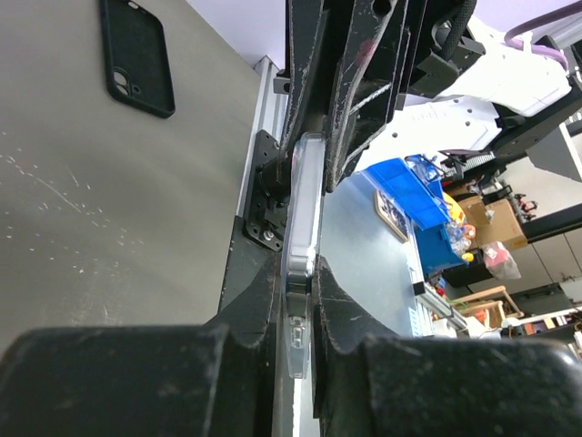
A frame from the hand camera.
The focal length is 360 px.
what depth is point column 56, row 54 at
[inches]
13.0
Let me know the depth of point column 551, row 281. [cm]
401.5
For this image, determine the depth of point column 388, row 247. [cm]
80.0
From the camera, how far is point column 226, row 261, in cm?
40.0
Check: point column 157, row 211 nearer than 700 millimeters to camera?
yes
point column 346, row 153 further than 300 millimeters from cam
no
